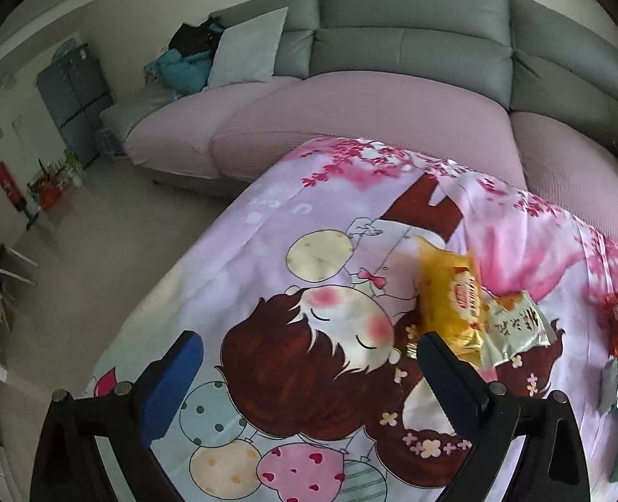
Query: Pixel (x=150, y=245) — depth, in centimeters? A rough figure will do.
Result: 108 cm.
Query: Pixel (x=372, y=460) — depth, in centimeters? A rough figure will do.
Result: 14 cm.
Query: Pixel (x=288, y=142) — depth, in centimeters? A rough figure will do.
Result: 52 cm.
